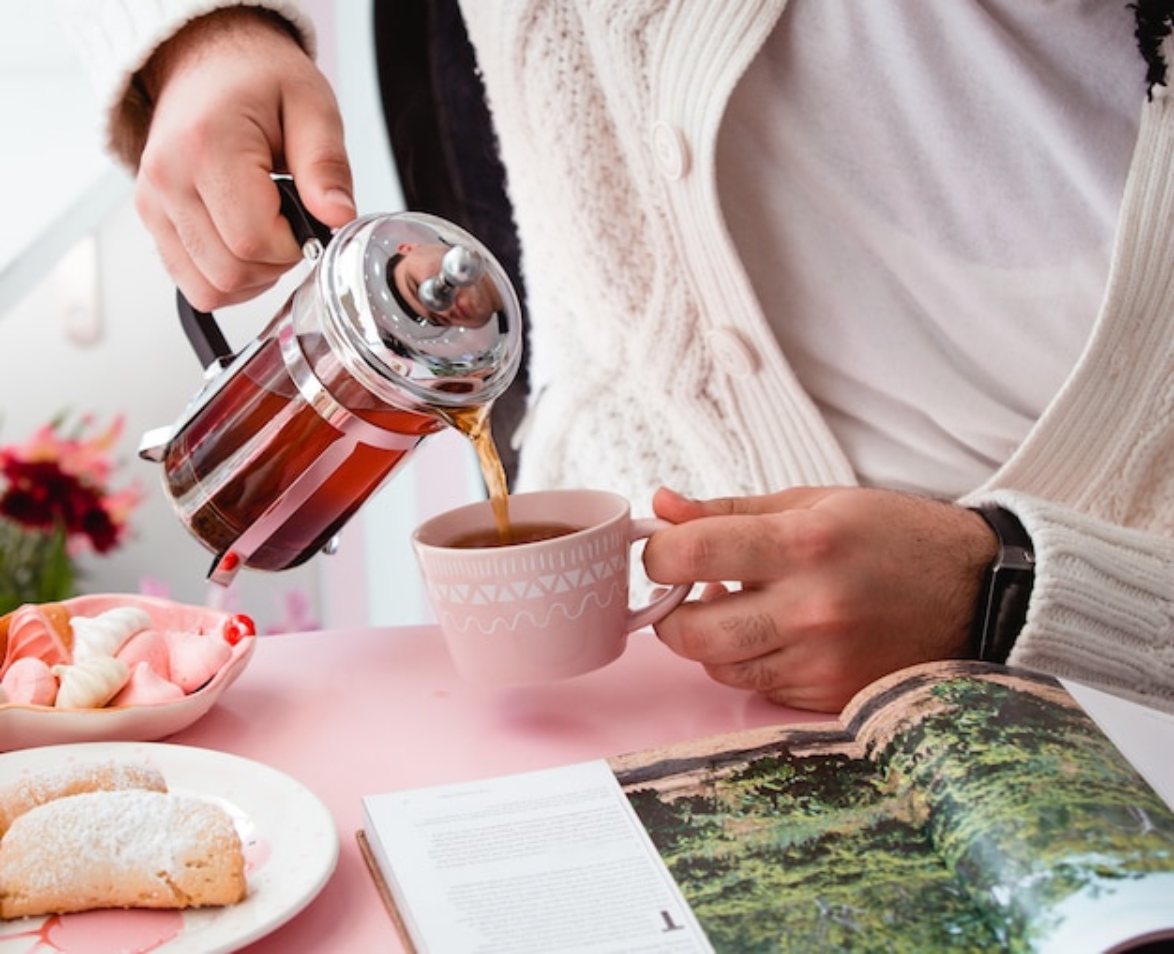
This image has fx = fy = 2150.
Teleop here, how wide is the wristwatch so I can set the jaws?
19 mm
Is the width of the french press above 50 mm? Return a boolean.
true
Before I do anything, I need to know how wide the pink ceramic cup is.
99 mm
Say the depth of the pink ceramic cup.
812 mm
